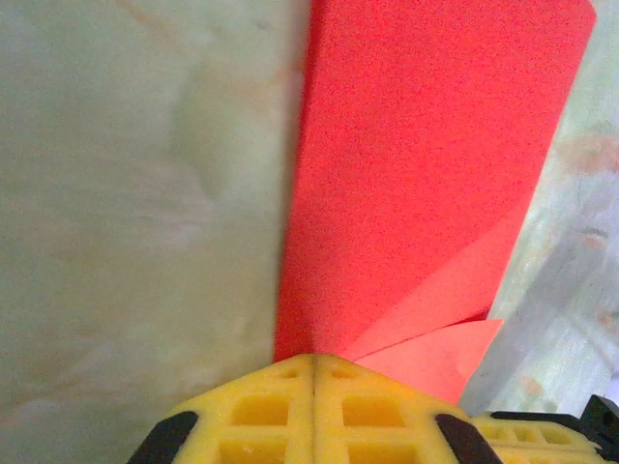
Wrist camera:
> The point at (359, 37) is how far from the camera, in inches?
Close to 3.0 in.
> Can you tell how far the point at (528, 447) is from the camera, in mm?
Around 151 mm.
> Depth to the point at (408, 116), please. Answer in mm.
Roughly 93 mm.
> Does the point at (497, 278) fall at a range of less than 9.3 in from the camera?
yep
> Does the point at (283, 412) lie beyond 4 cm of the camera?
yep
